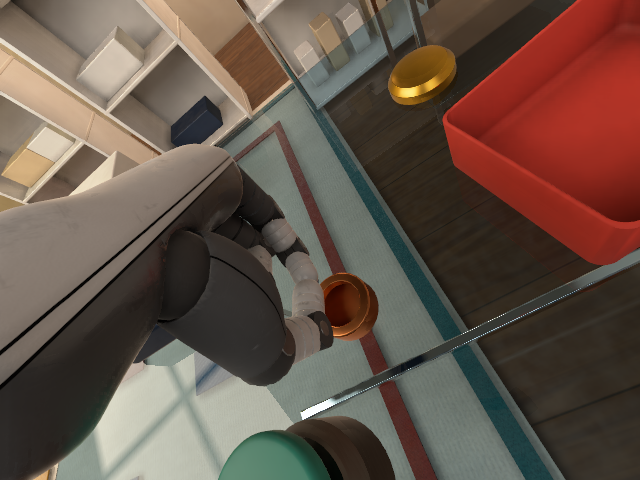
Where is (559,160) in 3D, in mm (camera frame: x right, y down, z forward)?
(170, -56, 209)

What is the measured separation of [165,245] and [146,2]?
71.75 inches

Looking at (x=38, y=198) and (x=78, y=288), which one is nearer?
(x=78, y=288)

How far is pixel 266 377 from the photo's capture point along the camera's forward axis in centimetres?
13.5

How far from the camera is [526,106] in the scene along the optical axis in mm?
237

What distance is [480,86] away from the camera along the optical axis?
0.678 feet

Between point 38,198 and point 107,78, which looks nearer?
point 107,78

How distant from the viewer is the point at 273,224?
218mm

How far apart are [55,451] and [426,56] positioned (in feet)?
1.197

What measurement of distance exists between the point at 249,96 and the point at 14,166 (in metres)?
1.611

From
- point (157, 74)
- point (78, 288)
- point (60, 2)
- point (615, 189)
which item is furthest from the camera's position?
point (157, 74)

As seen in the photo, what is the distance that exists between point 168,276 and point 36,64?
1996 millimetres

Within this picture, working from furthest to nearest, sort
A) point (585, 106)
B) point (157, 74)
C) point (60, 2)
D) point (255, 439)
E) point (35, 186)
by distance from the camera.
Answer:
point (35, 186), point (157, 74), point (60, 2), point (585, 106), point (255, 439)

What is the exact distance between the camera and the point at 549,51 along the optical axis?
0.212 m

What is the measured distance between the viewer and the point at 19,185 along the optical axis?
2.079m

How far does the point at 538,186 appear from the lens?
0.540ft

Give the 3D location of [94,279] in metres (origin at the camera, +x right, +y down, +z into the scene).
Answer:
(-0.055, 0.010, 0.071)

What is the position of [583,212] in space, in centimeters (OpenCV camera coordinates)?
(13.2, -1.4, 14.7)

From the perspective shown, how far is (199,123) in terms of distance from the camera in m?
1.901

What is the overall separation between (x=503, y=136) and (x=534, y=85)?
0.042 meters

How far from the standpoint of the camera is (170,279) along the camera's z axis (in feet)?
0.300

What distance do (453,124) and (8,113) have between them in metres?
2.866

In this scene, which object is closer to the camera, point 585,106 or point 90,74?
point 585,106
